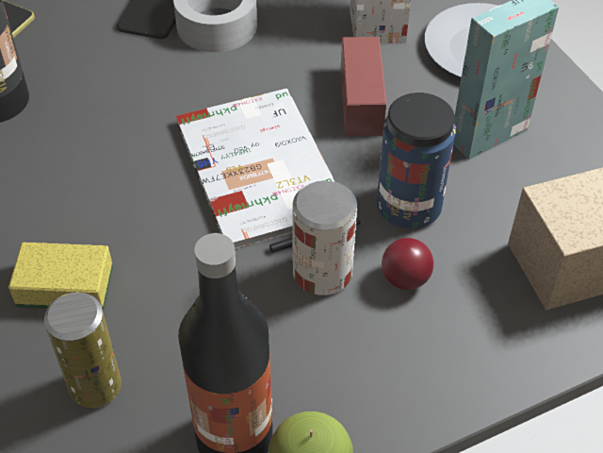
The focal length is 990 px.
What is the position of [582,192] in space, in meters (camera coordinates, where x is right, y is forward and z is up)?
(0.298, 1.045, 0.036)

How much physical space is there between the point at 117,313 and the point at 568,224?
19.15 inches

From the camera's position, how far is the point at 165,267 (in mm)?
1102

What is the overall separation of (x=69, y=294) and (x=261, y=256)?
263 millimetres

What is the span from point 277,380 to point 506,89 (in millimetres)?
432

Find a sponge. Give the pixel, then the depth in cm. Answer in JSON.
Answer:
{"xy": [59, 273], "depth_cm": 105.1}

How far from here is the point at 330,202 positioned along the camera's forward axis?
1.003 m

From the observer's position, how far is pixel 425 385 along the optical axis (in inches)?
39.72

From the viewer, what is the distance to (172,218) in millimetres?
1147

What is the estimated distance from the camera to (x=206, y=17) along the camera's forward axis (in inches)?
51.23

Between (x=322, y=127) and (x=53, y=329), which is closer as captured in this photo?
(x=53, y=329)

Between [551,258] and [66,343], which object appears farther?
[551,258]

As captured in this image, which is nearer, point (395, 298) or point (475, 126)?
point (395, 298)

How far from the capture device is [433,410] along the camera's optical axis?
99.1 cm

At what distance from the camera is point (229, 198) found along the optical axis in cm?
114.8

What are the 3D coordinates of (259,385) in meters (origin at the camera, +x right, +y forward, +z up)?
(-0.036, 0.849, -0.137)

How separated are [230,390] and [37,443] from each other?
254 millimetres

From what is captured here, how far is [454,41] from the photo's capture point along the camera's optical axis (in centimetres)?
134.0
